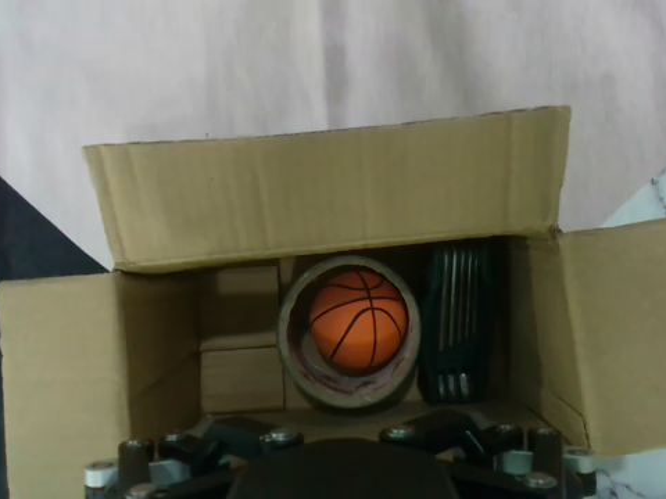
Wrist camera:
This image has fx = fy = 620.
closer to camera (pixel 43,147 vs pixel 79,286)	pixel 79,286
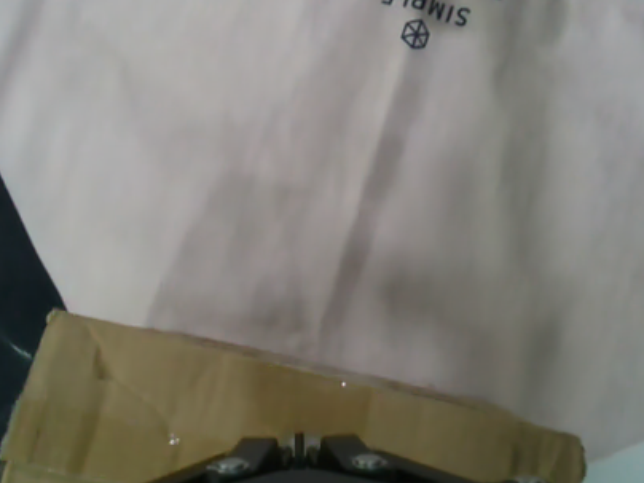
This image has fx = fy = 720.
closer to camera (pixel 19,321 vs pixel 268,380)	pixel 268,380
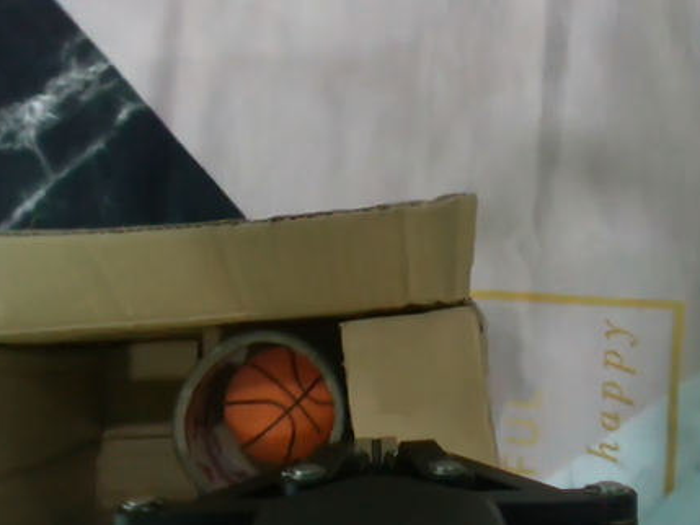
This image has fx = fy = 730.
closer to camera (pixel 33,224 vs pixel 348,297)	pixel 348,297
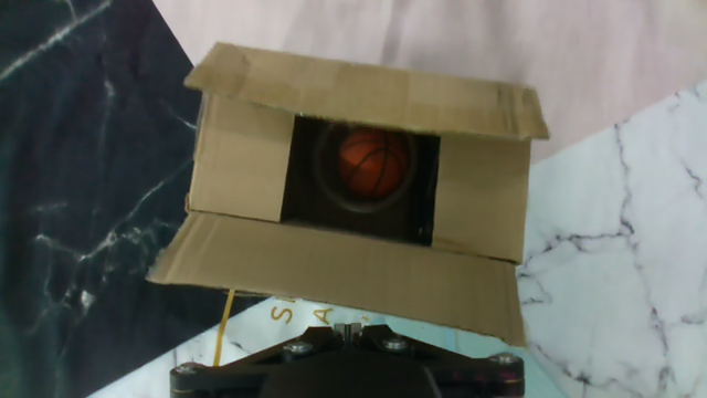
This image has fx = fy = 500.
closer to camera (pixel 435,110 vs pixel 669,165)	pixel 435,110
